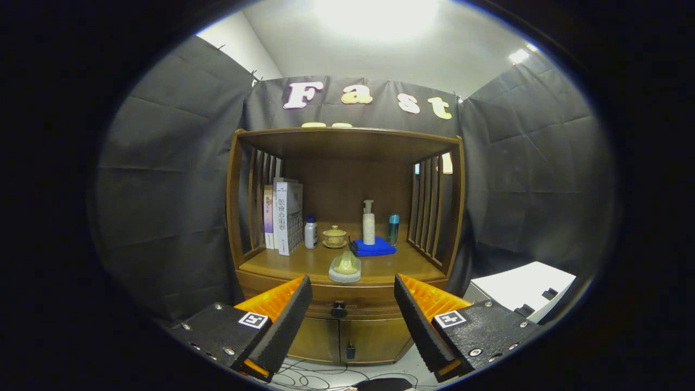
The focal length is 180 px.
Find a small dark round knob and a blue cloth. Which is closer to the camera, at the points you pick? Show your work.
Small dark round knob: pixel (339, 313), depth ≈ 31.9 cm
Blue cloth: pixel (380, 248), depth ≈ 55.1 cm
Compare the depths: 31.9 < 55.1
Answer: small dark round knob
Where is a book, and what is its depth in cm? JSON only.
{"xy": [269, 186], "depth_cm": 52.4}
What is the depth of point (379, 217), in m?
0.708
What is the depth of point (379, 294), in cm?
34.7
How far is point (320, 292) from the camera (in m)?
0.345
